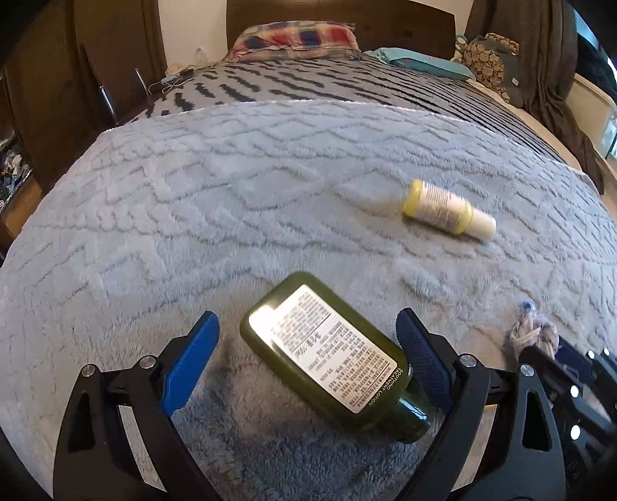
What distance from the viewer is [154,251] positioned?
0.530ft

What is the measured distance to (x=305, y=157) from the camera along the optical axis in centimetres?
24.4

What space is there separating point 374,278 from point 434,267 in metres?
0.048

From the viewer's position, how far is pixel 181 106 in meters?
0.484

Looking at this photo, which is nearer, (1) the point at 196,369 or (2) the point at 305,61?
(1) the point at 196,369

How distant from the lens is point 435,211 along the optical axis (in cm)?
16.2

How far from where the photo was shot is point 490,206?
0.642 ft

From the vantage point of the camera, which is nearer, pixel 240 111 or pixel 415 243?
pixel 415 243

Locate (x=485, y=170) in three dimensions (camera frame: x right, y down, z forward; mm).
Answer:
(229, -102, 235)

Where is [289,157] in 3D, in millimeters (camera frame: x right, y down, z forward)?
(-22, -99, 244)

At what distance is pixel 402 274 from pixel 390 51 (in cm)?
129.3

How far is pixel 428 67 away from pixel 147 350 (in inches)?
55.02

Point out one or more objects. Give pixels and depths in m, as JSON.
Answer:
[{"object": "dark green lotion bottle", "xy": [328, 355], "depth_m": 0.095}]

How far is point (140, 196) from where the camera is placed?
0.675 ft

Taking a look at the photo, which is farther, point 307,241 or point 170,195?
point 170,195

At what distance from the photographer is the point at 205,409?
0.098 m

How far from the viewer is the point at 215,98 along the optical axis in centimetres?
51.1
